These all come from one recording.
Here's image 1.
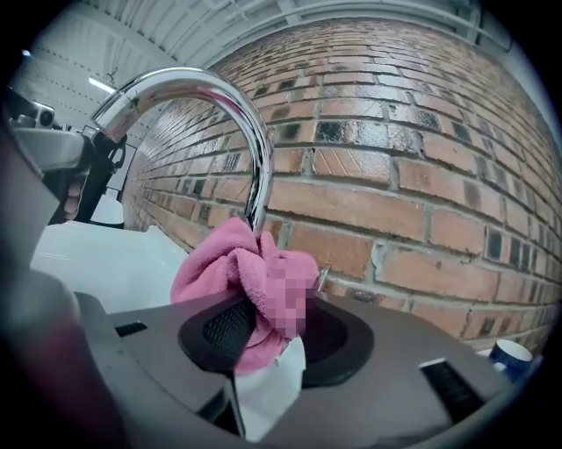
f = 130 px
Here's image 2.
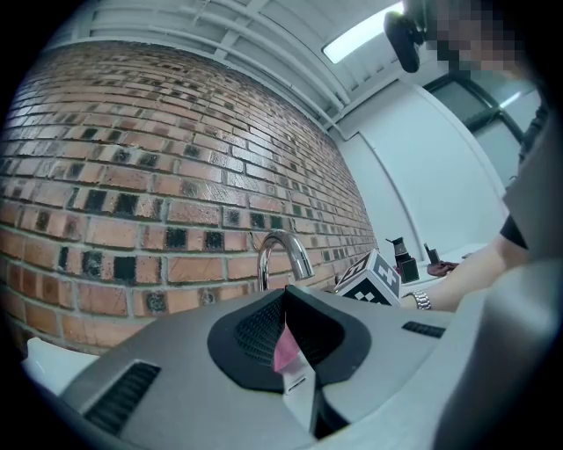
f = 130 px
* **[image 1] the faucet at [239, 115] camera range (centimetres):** 9
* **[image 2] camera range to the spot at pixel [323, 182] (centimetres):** 77
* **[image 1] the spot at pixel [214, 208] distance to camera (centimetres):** 27
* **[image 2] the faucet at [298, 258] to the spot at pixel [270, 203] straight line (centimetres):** 30
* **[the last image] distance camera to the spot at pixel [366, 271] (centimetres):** 13
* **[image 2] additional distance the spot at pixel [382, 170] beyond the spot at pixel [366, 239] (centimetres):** 19
